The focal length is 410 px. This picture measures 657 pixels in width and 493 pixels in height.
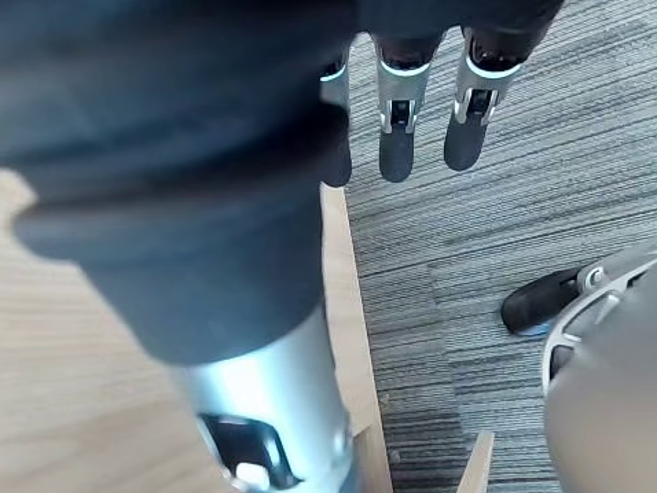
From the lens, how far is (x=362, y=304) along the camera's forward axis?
0.655 m

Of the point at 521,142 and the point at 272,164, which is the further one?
the point at 521,142

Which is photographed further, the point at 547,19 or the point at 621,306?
the point at 621,306

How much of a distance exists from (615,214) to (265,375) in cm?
61.2

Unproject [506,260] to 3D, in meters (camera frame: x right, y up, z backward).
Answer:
(0.251, -0.019, -0.573)

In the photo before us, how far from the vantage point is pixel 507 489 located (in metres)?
0.526

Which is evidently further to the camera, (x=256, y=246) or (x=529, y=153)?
(x=529, y=153)

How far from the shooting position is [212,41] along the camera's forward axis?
3.8cm

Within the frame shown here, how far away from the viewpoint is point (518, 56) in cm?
12.3

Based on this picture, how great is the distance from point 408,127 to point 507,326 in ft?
1.508

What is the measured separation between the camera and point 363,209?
2.232 ft

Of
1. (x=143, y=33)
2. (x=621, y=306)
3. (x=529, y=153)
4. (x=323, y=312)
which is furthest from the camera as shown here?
(x=529, y=153)

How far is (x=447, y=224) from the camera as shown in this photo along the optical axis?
617 millimetres

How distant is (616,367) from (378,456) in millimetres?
521

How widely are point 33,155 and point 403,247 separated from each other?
619mm

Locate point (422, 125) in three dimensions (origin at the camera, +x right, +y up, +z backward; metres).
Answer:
(0.148, 0.189, -0.658)

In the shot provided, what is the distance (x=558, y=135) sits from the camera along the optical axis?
571 mm

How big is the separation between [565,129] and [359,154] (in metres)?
0.304

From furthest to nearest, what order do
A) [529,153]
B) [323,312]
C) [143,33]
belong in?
[529,153]
[323,312]
[143,33]

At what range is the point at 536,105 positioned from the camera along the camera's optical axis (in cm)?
58.9

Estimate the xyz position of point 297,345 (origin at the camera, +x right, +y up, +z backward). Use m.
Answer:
(-0.004, -0.013, -0.054)

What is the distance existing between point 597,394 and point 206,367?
0.144 metres

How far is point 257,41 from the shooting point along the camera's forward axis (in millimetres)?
40
